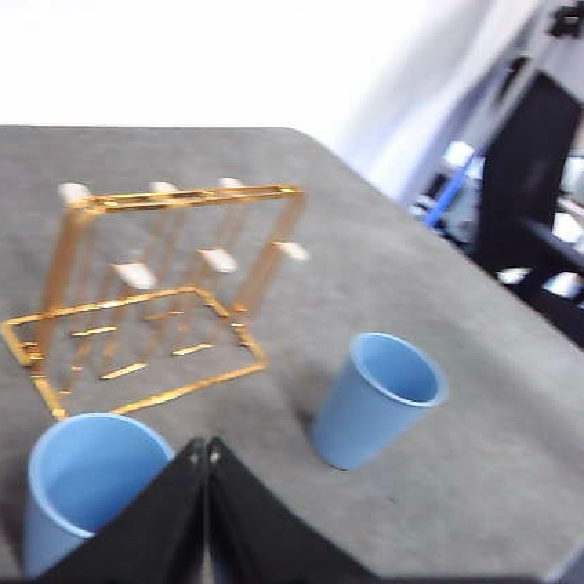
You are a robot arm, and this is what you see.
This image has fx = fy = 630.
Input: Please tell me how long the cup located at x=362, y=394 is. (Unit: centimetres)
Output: around 12.6 centimetres
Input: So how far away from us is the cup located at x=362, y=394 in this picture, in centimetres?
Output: around 49.4 centimetres
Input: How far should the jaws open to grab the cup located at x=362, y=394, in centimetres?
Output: around 6.9 centimetres
